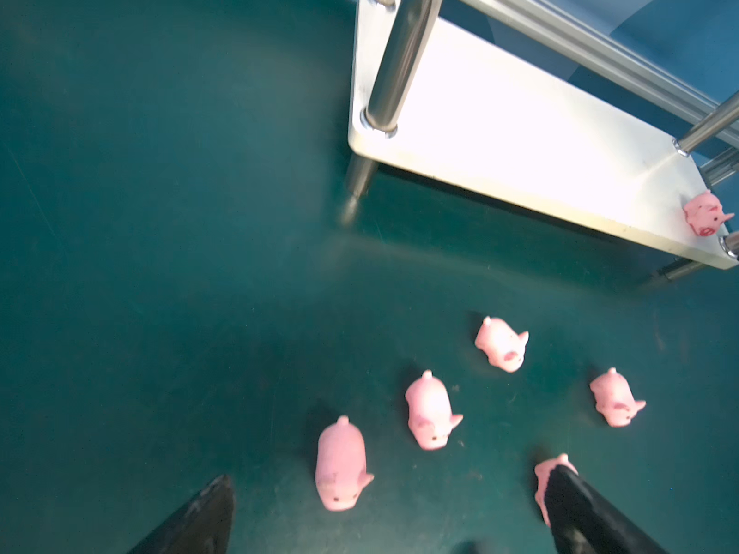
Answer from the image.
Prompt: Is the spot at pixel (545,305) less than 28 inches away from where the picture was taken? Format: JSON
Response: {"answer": true}

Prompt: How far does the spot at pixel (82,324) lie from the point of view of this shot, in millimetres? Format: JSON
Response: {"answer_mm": 192}

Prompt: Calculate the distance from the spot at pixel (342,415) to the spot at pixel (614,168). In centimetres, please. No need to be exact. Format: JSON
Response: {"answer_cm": 38}

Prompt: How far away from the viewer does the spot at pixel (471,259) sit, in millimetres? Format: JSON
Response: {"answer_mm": 308}

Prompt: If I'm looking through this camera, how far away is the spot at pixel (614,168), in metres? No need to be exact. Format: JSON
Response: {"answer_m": 0.34}

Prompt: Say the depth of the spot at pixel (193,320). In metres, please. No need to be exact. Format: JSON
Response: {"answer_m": 0.21}

